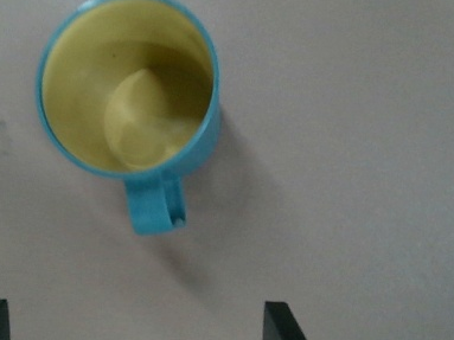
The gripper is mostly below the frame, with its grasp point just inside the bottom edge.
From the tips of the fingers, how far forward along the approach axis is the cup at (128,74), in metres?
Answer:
0.134
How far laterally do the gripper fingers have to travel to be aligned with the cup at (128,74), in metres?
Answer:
0.013 to the left
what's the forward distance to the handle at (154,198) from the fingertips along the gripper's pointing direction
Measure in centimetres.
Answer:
4.0
